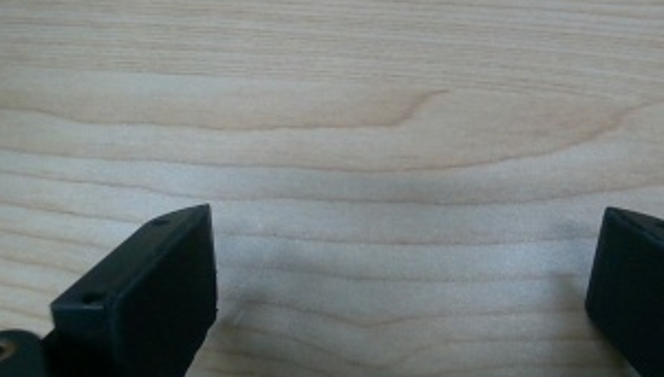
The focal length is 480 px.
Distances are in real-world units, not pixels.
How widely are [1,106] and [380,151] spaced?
11.1 cm

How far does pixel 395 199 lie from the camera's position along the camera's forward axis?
11.6cm

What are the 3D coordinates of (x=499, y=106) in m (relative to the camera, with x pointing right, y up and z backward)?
(0.045, 0.022, -0.128)

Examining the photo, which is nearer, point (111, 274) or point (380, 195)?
point (111, 274)

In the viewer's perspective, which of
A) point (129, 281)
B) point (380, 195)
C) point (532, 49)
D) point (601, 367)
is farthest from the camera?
point (532, 49)

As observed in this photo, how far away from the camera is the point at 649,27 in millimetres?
138

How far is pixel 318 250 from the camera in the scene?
0.111 meters

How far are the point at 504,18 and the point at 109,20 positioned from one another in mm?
125

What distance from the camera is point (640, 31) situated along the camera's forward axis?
13.8cm

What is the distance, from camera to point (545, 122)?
0.124 m

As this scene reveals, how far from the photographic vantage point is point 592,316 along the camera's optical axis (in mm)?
97

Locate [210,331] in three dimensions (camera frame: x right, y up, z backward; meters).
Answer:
(-0.026, -0.031, -0.104)

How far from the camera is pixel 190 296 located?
81 millimetres

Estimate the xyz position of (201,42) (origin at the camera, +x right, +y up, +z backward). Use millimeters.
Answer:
(-40, 44, -151)

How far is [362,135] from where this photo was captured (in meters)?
0.127

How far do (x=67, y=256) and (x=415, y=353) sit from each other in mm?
84

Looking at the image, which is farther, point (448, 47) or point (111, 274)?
point (448, 47)

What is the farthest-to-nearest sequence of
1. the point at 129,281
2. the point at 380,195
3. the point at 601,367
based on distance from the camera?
the point at 380,195
the point at 601,367
the point at 129,281

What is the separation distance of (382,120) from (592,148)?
0.054 m

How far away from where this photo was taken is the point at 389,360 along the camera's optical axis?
9.7 cm

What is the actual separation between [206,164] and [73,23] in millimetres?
77

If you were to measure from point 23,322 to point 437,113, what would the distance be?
0.112m

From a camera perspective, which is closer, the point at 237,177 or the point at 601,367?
the point at 601,367
